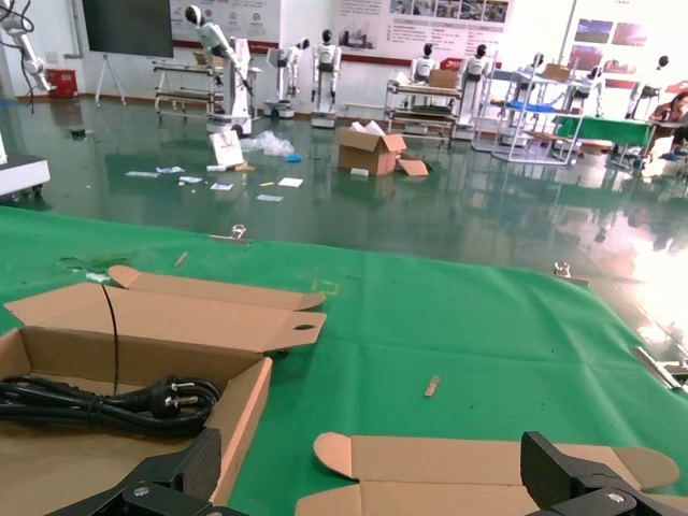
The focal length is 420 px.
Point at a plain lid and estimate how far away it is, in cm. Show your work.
Location: (158, 284)
Opposite edges: (110, 275), (320, 305)
Size in the image = √((320 − 110)² + (305 − 275)²) = 212 px
Actual size ≈ 29.2 cm
Distance = focal length × actual size / size in the image = 420 × 29.2 / 212 = 57.8 cm
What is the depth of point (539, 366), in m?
0.493
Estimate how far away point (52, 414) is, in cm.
34.3
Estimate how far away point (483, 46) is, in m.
5.382
